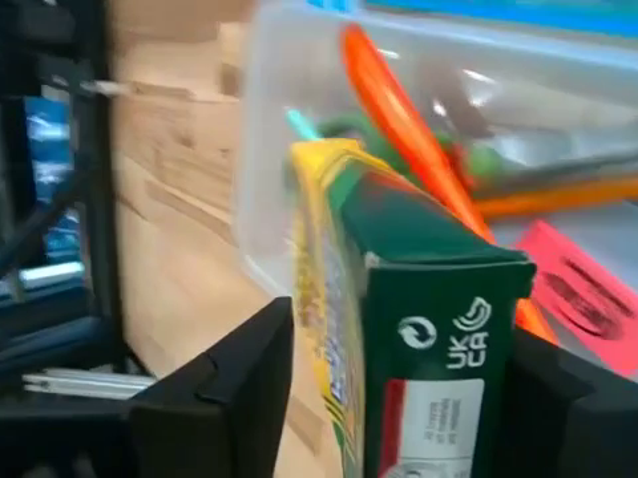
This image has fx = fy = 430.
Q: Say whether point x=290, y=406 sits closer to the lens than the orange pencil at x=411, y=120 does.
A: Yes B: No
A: B
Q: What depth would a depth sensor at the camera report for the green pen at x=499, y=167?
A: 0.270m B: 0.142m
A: B
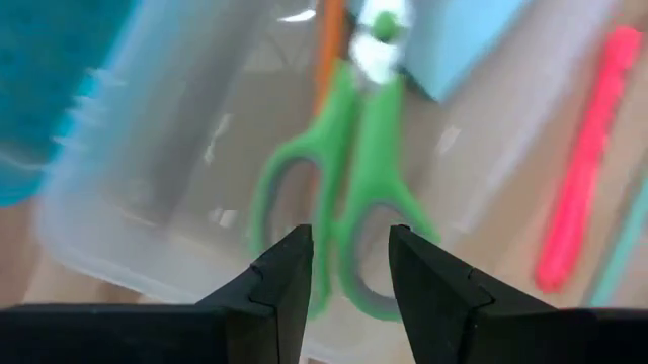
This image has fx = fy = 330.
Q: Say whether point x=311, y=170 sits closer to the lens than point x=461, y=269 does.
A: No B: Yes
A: A
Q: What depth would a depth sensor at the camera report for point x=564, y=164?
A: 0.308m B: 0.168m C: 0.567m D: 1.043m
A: B
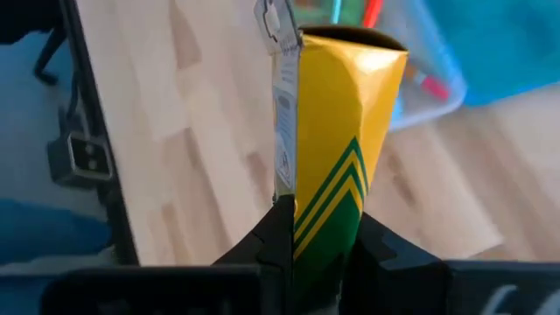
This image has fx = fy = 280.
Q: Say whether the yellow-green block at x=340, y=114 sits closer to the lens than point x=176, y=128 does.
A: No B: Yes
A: B
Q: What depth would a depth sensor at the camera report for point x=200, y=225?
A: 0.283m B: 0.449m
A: A
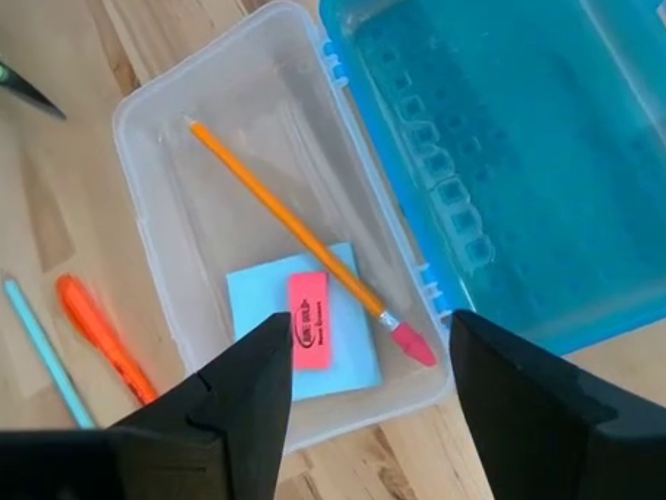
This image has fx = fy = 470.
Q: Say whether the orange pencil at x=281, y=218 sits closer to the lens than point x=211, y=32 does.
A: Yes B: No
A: A
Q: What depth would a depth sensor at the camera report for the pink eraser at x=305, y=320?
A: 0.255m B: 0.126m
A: A
